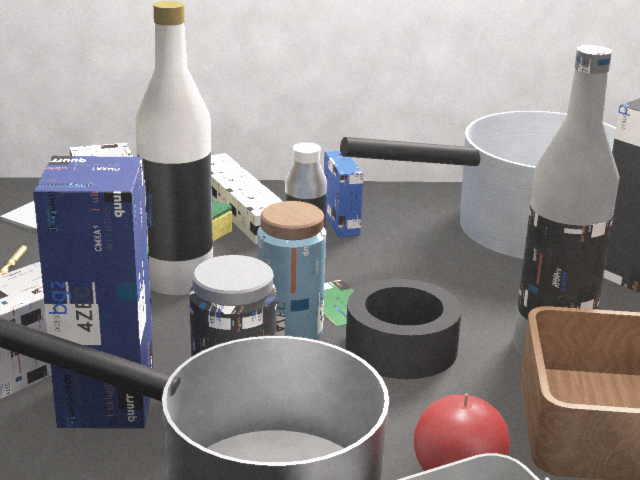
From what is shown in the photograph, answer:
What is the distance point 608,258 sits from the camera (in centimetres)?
117.4

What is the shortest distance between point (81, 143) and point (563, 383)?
2.997 ft

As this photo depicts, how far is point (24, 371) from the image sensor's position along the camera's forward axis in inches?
37.63

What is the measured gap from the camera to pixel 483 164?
1215 millimetres

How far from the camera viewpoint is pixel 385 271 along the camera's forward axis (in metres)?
1.188

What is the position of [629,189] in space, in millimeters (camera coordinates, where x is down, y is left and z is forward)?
(-54, -330, 1129)

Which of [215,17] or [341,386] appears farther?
[215,17]

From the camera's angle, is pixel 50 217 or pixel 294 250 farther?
pixel 294 250

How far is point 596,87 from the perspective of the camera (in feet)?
3.027

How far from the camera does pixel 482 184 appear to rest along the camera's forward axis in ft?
4.021

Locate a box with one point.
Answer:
(343, 194)

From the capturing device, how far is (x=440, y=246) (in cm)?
124.9

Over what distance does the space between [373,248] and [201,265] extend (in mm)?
341

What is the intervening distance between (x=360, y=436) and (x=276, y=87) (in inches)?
32.81

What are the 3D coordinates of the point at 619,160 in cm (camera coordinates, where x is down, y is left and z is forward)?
(-8.5, -31.9, 112.8)

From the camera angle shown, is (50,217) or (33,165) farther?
(33,165)

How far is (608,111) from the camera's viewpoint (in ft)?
5.354

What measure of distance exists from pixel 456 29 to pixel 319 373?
0.833 meters
